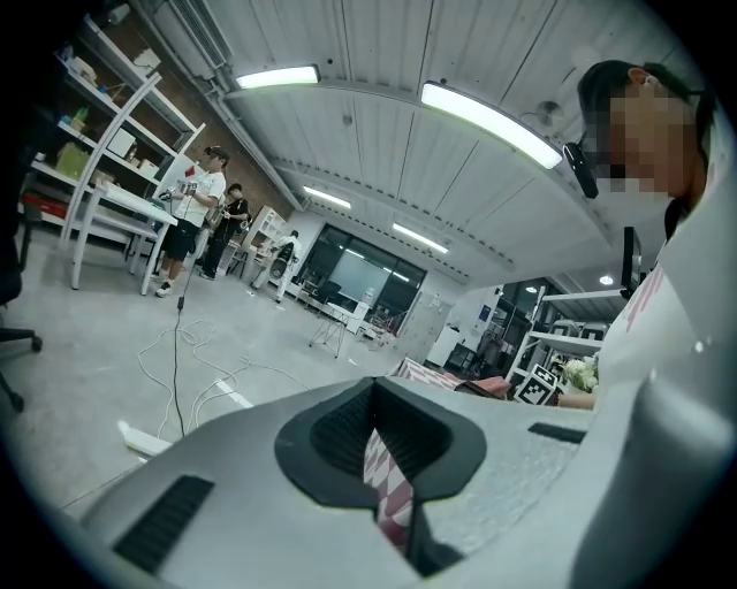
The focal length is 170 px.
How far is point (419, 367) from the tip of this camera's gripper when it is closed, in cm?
87.6

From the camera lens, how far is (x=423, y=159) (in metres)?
1.923

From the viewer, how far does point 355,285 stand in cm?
471.0

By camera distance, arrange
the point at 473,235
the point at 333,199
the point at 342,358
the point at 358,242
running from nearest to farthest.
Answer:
the point at 342,358
the point at 473,235
the point at 333,199
the point at 358,242

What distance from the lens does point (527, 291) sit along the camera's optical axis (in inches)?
179.90

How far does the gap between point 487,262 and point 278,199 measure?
557.5cm

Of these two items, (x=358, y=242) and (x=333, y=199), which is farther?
(x=358, y=242)

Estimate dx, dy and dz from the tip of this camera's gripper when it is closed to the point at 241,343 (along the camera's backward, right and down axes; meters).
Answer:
(-1.363, -1.293, 0.451)

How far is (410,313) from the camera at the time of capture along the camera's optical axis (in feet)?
14.633

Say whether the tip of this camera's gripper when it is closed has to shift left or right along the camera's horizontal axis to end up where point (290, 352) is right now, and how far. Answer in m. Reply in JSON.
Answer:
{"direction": "left", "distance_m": 0.947}

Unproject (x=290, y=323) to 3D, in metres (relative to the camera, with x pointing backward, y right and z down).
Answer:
(-2.814, -1.361, 0.529)

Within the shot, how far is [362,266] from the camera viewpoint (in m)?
4.745

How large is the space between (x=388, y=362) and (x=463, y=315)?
2.532 metres

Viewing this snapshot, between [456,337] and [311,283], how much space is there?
13.620 feet

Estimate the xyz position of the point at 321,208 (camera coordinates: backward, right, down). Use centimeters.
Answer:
(-484.4, -145.0, -254.7)

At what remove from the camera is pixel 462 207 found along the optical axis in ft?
7.886

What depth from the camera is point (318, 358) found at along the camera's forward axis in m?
2.156

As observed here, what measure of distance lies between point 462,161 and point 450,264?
316.6 centimetres

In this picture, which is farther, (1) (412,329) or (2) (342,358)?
(1) (412,329)

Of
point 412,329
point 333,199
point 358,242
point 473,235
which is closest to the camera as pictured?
point 473,235

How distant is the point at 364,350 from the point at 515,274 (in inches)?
138.56

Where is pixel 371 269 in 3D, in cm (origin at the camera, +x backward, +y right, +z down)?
(-472.4, 3.6, -64.1)

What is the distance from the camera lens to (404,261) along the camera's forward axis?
15.383 feet

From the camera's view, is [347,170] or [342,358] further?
[347,170]

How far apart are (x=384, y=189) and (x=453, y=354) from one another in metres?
4.380

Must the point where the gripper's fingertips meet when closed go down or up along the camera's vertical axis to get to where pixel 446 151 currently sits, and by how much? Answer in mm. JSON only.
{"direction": "up", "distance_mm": 1738}

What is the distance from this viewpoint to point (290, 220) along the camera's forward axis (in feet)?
15.806
